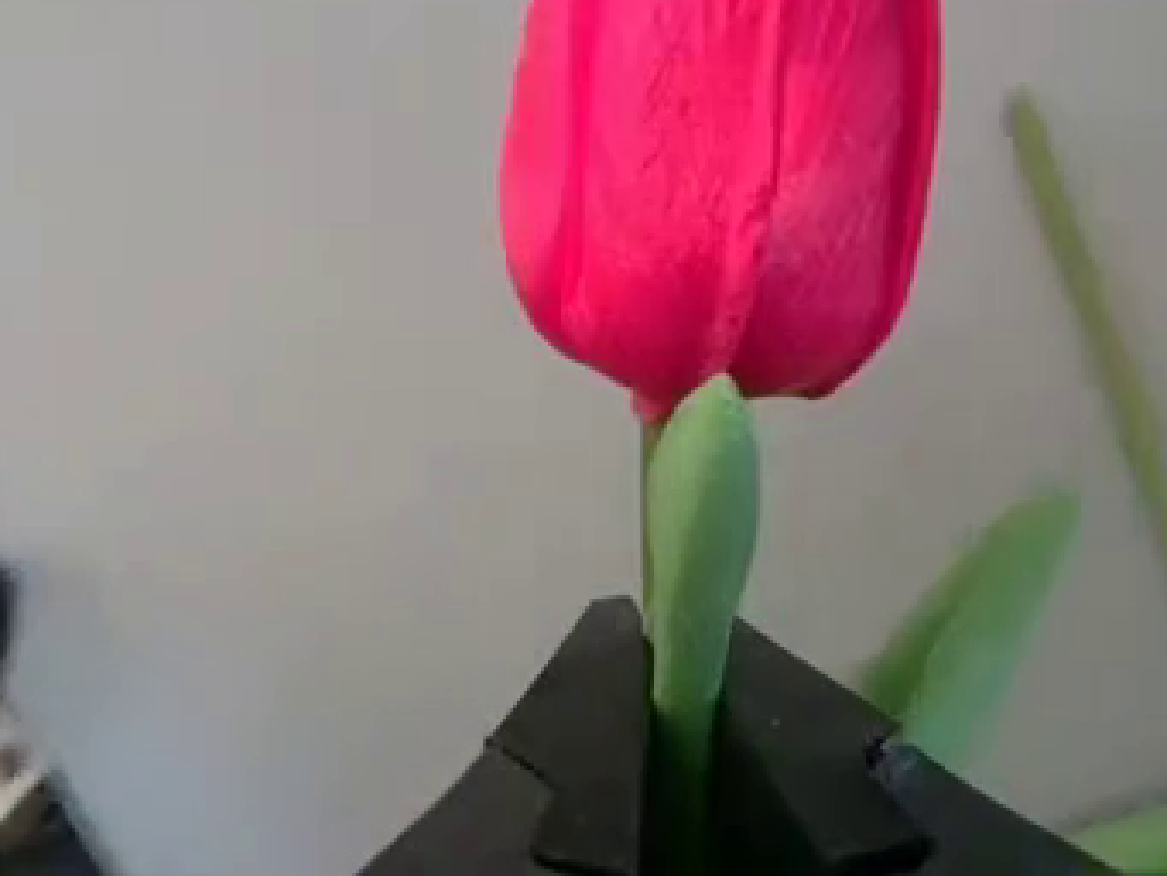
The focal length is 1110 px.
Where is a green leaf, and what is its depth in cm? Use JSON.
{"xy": [939, 675], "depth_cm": 23.6}
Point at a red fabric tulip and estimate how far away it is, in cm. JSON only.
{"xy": [720, 142], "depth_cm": 7.2}
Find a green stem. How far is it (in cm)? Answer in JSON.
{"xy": [1137, 422], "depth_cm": 22.7}
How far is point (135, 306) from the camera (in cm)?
29.6
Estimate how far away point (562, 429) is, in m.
0.26
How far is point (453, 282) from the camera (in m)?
0.27
